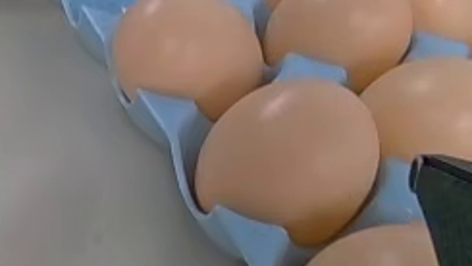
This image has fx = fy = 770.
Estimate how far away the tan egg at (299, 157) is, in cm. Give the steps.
Actual size ~ 4.3 cm
Opposite edges: (214, 125), (373, 185)
Apparent size = sqrt((373 - 214)**2 + (185 - 125)**2) = 170 px
Distance from the camera = focal length * actual size / apparent size = 770 * 4.3 / 170 = 19.5 cm
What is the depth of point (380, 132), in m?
0.211
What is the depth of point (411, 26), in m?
0.245
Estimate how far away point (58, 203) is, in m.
0.232
